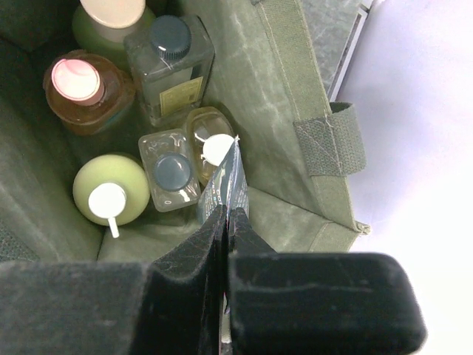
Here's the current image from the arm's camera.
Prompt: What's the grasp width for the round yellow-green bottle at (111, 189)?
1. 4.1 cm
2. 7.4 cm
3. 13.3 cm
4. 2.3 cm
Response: 2

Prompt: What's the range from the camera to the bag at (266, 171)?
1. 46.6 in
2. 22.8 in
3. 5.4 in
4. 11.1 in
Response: 4

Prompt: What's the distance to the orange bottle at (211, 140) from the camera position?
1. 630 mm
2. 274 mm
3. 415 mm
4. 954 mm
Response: 2

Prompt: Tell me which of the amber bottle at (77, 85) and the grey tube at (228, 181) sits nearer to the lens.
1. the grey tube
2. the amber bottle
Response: 1

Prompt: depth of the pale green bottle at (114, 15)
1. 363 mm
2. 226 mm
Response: 2

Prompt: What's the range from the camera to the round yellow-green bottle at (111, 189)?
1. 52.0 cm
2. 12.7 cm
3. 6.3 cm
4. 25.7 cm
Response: 4

